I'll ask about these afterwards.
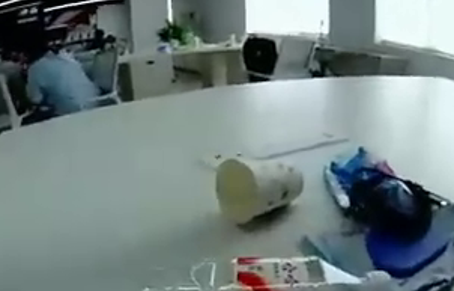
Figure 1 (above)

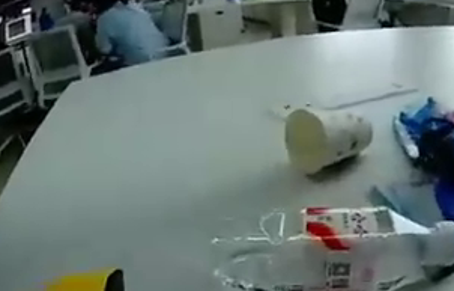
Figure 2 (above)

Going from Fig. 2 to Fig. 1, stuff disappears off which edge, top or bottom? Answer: bottom
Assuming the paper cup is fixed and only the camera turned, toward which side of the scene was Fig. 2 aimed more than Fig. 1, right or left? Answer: left
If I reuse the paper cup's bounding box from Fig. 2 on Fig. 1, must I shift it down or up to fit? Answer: down
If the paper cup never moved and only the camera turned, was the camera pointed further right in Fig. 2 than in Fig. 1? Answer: no
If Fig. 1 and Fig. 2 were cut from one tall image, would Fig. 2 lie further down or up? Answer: down
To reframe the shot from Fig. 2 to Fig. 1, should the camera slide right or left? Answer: right
